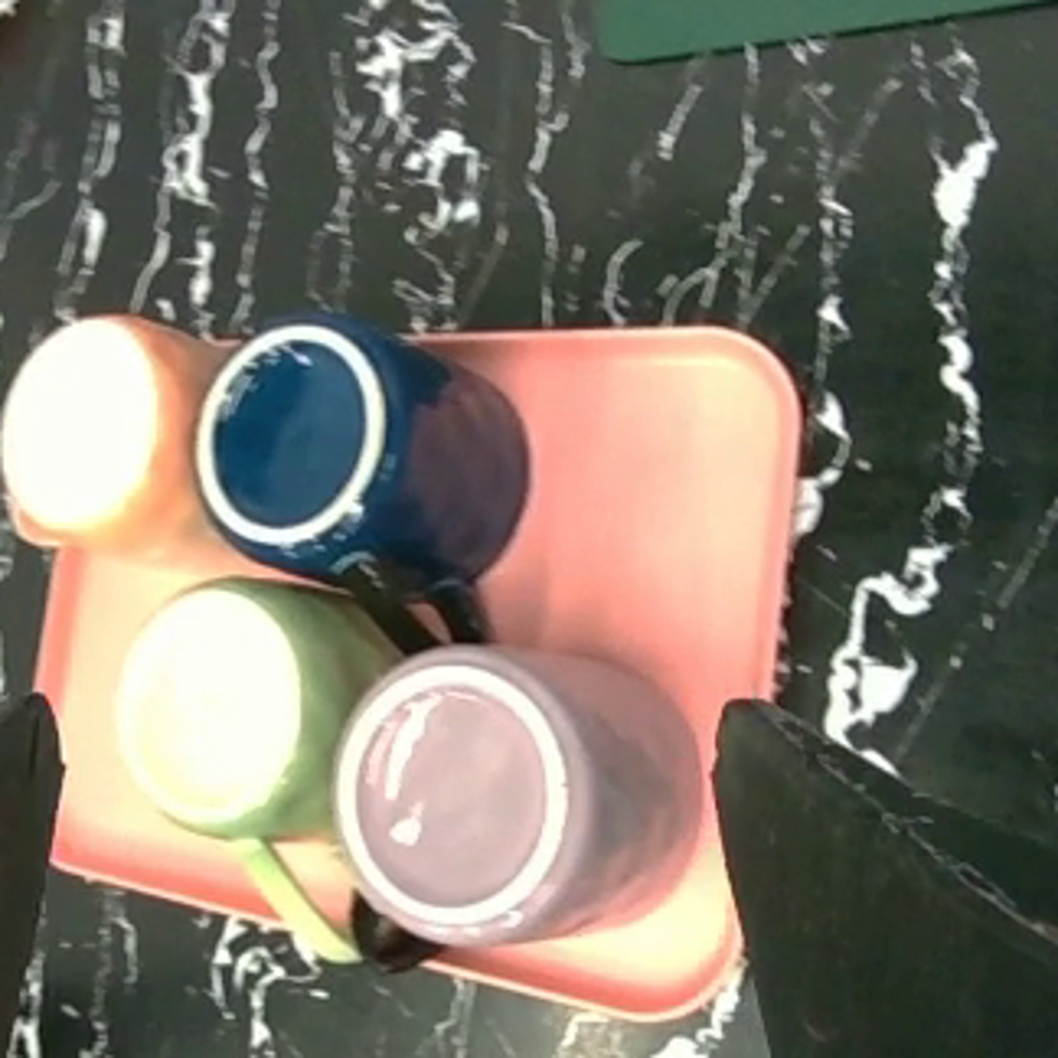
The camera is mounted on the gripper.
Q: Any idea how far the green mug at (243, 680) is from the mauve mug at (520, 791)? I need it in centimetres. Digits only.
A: 9.7
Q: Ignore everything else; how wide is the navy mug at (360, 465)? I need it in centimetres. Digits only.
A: 11.1
